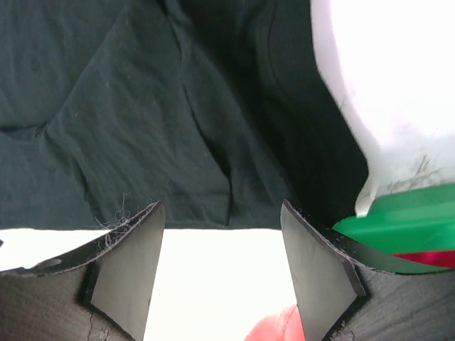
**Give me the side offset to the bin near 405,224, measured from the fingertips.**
It's 7.7 centimeters right.

